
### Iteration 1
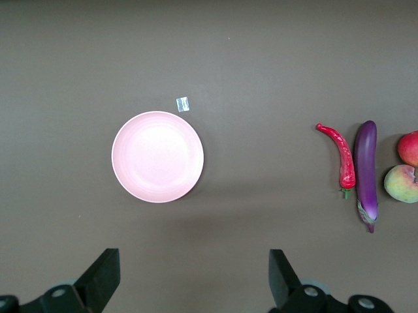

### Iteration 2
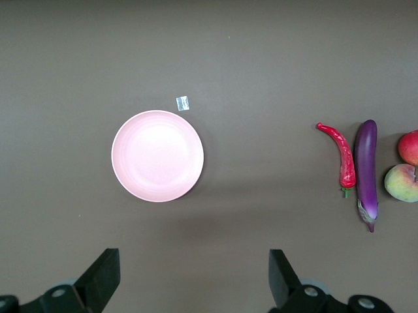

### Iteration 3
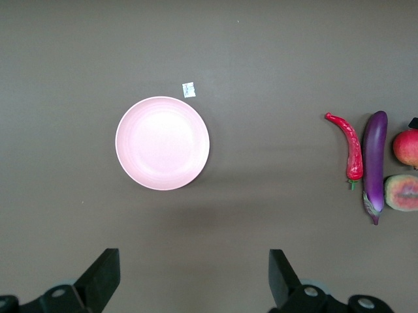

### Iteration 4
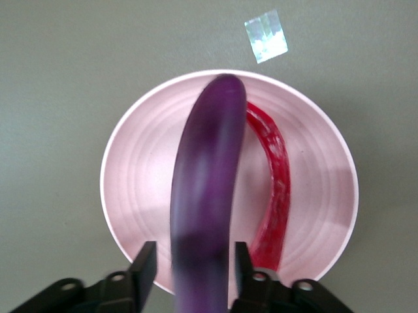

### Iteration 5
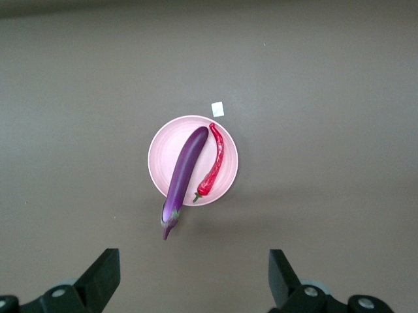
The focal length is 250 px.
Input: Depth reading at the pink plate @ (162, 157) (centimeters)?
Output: 56.8 centimetres
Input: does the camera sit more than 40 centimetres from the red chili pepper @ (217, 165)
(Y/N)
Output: Y
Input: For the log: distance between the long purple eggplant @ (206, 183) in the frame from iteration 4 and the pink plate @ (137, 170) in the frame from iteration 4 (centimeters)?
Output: 9.8 centimetres
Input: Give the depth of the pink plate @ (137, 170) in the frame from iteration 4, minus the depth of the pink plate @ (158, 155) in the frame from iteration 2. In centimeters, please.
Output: -34.8 centimetres
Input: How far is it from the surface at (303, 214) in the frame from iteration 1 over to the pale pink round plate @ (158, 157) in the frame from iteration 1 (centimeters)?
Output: 35.2 centimetres
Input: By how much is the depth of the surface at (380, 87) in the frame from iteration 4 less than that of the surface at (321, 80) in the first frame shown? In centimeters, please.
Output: 36.8 centimetres
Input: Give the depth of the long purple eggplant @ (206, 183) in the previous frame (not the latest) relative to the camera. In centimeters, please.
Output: 13.0 centimetres
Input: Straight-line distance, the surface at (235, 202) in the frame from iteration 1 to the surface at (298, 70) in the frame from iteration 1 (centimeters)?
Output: 32.1 centimetres
